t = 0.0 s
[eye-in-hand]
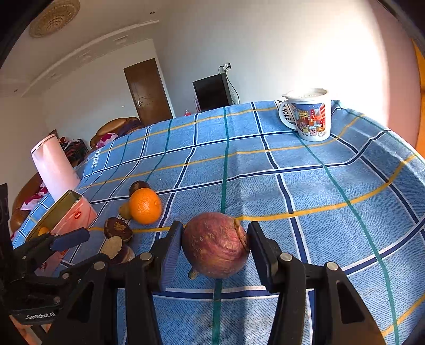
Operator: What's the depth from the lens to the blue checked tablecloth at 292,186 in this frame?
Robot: About 0.19 m.
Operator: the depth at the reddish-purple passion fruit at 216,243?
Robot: About 0.09 m.
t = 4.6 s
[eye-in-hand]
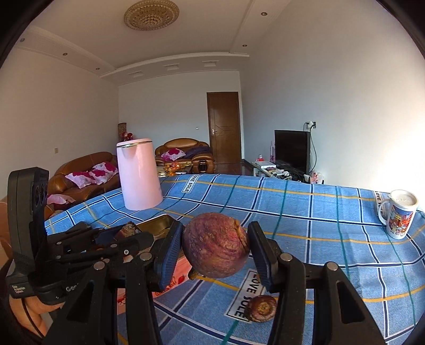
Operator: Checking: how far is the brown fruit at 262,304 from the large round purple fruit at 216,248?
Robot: About 0.13 m.
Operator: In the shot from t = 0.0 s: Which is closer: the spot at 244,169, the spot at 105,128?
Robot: The spot at 244,169.
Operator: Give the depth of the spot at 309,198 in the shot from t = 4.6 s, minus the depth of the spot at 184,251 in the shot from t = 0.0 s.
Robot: 0.28 m.
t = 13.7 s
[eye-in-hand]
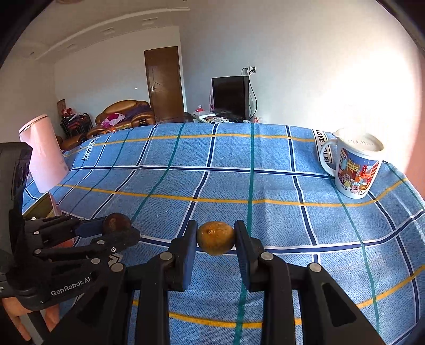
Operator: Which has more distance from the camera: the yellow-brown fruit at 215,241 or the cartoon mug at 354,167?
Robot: The cartoon mug.
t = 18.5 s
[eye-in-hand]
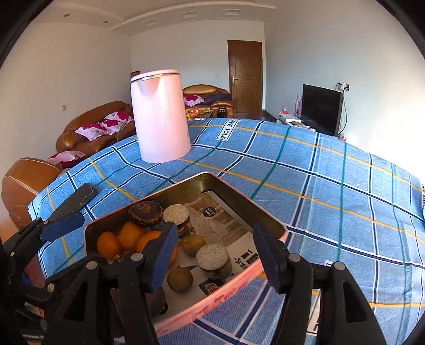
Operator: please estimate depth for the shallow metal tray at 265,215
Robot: About 0.17 m.
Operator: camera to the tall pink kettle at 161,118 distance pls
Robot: About 0.32 m.
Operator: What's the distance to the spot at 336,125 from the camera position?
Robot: About 1.14 m.
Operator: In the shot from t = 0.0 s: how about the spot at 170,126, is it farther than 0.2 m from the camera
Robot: Yes.
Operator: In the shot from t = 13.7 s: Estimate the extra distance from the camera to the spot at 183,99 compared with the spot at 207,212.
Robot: About 3.82 m.
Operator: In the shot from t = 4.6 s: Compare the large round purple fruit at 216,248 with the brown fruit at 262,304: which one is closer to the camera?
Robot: The large round purple fruit.
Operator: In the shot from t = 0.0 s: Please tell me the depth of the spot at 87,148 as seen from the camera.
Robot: About 3.28 m.
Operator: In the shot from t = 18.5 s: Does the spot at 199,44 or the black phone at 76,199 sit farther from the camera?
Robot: The spot at 199,44.
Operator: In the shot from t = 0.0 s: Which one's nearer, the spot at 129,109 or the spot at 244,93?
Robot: The spot at 244,93.
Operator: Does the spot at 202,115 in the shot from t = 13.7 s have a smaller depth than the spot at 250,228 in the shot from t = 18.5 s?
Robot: No.
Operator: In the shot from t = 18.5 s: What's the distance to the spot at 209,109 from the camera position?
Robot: About 2.98 m.
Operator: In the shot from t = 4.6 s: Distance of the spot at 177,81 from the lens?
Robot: About 3.80 m.
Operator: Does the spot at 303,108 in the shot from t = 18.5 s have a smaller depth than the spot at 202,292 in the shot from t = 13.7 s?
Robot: No.
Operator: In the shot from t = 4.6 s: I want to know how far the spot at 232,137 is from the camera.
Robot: About 4.50 m.
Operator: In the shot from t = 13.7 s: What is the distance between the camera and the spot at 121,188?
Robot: About 0.27 m.
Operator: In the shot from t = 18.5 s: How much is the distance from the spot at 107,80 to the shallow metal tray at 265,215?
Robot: About 4.06 m.
